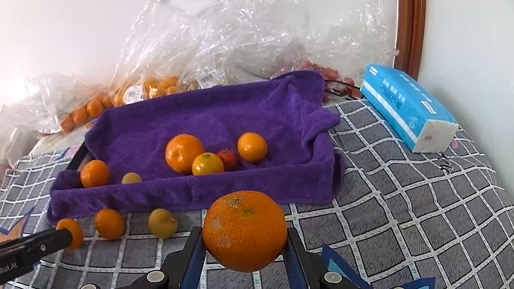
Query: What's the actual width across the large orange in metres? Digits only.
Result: 0.040
